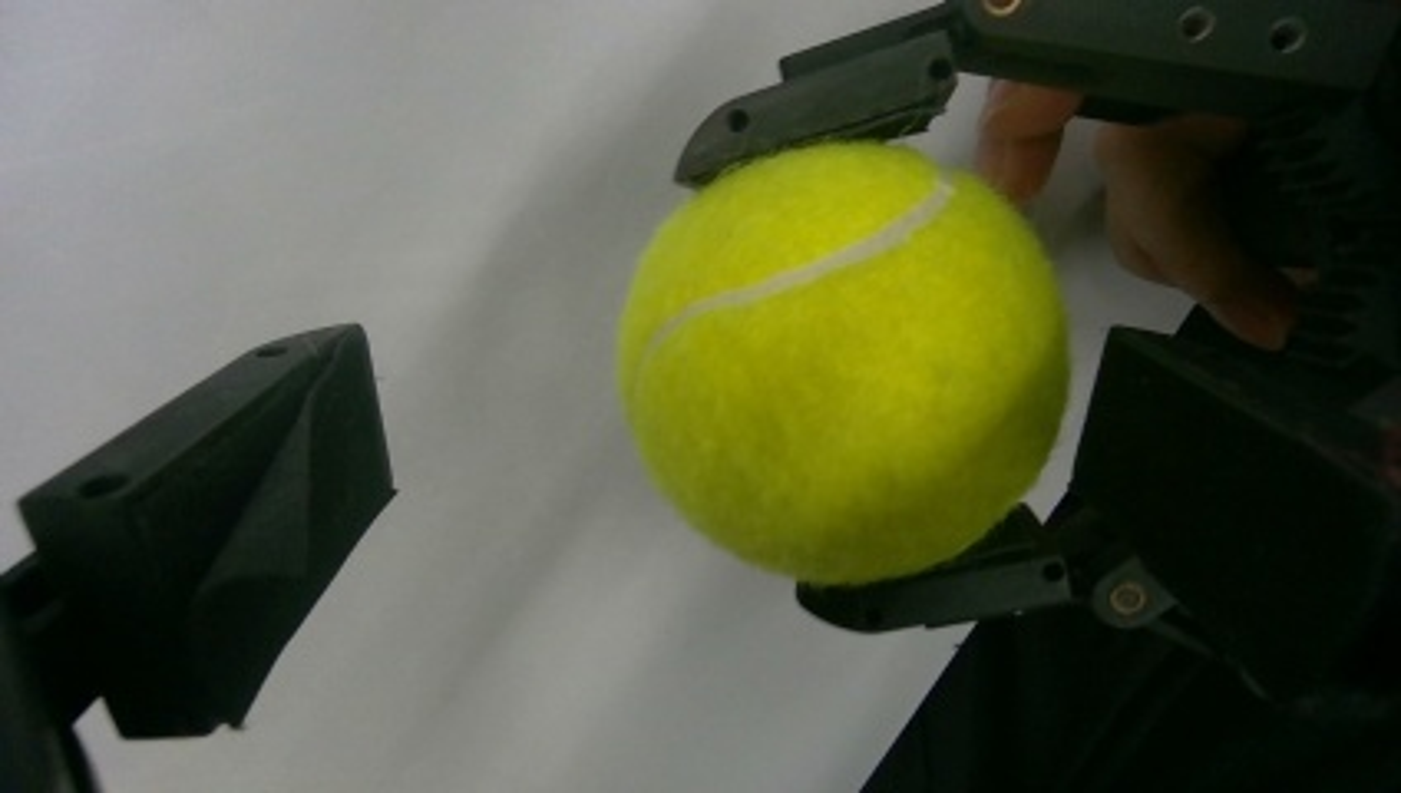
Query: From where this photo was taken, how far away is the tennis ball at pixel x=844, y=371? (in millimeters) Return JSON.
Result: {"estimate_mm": 85}
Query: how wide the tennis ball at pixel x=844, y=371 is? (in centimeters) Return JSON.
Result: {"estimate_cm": 6.1}
